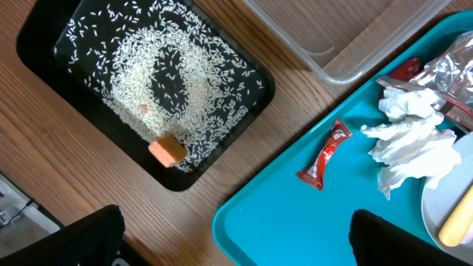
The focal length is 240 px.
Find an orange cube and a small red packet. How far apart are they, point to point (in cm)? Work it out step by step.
Orange cube: at (166, 148), depth ≈ 29.0 cm
Small red packet: at (311, 176), depth ≈ 29.1 cm
Difference in the image plane ≈ 17.8 cm
Depth difference = 29.1 - 29.0 = 0.1 cm
Straight-line distance = √(difference in the image plane² + depth difference²) = √(17.8² + 0.1²) = 17.8 cm
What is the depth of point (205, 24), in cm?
28.5
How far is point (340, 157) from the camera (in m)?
0.300
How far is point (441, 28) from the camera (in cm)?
24.3
